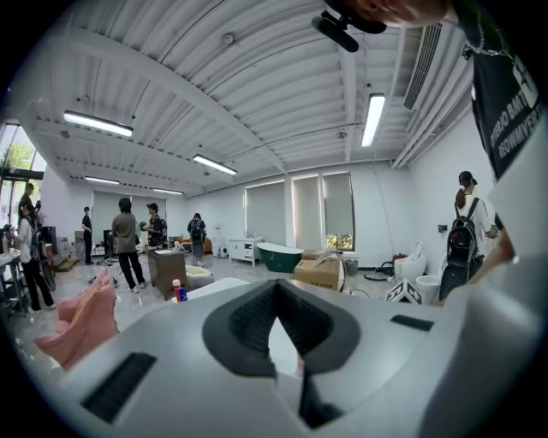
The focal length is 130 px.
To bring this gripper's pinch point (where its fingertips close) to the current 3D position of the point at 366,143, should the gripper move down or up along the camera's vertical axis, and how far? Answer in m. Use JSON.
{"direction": "up", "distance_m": 1.394}

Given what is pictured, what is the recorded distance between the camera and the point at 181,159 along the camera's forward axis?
106.72 inches

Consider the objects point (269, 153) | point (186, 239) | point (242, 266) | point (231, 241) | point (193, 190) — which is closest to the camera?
point (269, 153)

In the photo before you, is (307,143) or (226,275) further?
(226,275)

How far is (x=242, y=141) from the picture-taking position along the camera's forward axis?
2.404 meters

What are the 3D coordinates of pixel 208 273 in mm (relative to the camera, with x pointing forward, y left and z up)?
(2469, 1403, -1174)

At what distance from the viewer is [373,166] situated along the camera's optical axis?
9.005 feet

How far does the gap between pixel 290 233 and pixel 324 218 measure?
1.044 metres

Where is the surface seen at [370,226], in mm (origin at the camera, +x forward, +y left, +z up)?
(2820, -2432, -193)

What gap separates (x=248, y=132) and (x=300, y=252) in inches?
106.97

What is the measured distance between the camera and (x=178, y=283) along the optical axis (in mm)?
859

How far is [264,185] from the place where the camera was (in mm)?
4240

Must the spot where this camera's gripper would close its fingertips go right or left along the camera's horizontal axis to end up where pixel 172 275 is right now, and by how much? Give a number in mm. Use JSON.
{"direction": "left", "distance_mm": 1723}

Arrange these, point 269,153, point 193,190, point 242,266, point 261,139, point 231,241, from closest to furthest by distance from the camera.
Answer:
point 261,139
point 269,153
point 242,266
point 231,241
point 193,190

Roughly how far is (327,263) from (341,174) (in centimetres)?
254.7

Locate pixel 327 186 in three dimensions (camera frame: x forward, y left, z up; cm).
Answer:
(343.0, -150.6, 89.8)

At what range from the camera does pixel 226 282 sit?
137.0 cm

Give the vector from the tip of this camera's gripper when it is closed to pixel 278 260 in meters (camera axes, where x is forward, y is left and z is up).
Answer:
(2.933, -0.104, -0.966)

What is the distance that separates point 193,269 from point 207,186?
370.8 centimetres

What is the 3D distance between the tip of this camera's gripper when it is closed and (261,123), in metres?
2.494

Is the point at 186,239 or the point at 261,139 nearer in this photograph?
the point at 261,139

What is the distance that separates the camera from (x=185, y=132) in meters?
1.829

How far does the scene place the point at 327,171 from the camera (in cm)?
337.6

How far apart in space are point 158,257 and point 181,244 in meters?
4.332

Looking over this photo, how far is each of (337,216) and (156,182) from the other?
6089mm

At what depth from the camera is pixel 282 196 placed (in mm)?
3932

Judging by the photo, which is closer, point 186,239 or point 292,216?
point 292,216
